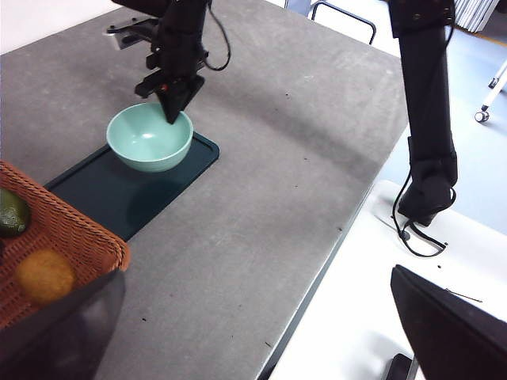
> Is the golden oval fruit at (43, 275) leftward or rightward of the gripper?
left
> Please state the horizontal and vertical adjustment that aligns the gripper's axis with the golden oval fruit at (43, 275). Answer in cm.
left by 25.1 centimeters, down by 16.7 centimeters
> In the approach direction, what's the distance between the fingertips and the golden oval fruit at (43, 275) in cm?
approx. 25.3 centimeters
